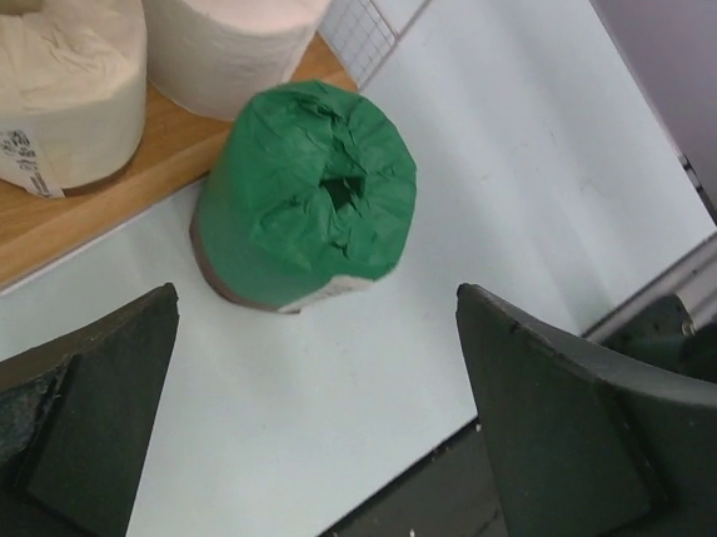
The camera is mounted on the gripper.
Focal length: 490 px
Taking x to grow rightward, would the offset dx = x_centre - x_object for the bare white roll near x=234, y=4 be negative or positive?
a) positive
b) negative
a)

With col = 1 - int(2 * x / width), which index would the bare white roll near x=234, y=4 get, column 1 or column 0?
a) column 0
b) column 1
b)

